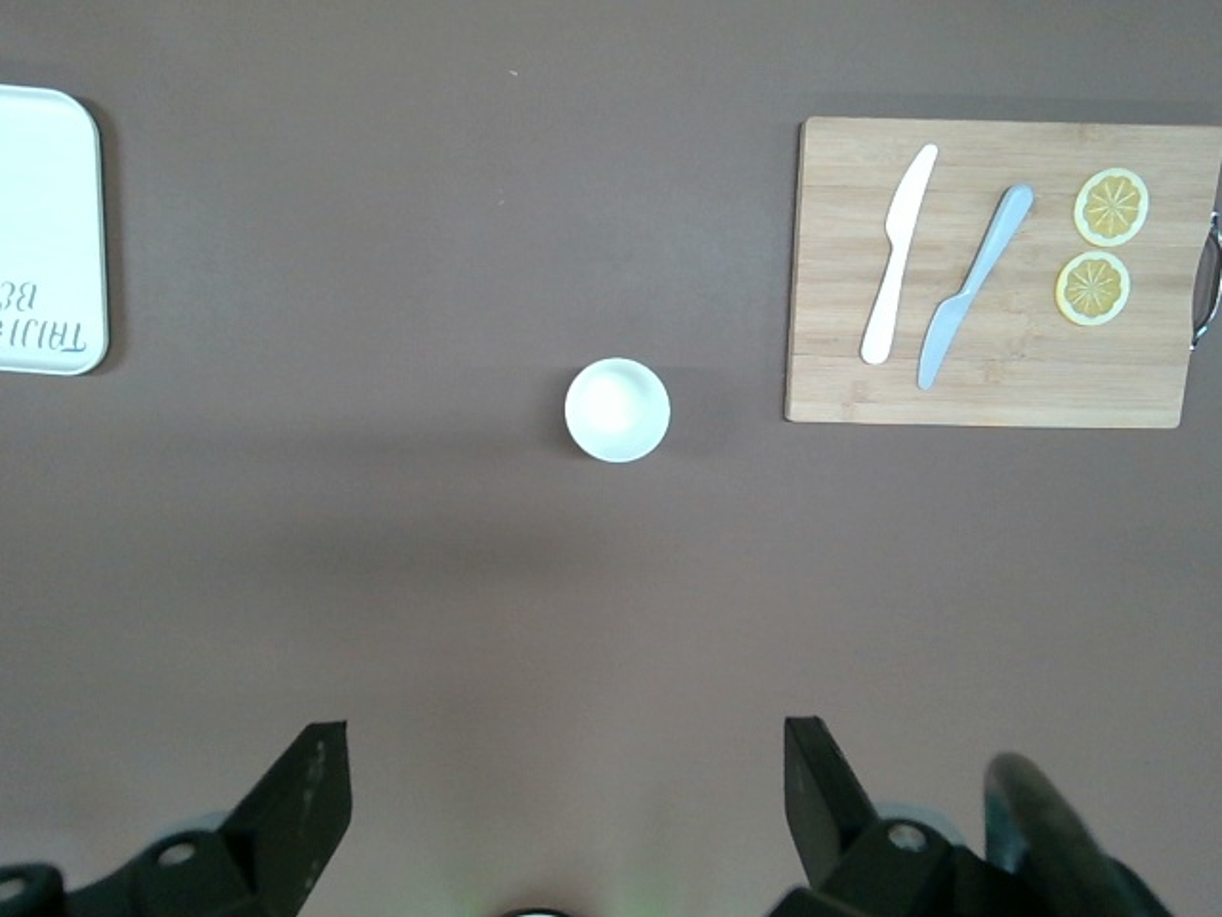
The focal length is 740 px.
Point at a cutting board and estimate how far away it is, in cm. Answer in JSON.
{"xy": [1032, 363], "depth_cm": 60.8}
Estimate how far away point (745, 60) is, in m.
0.58
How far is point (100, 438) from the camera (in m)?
0.62
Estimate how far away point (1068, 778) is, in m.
0.68
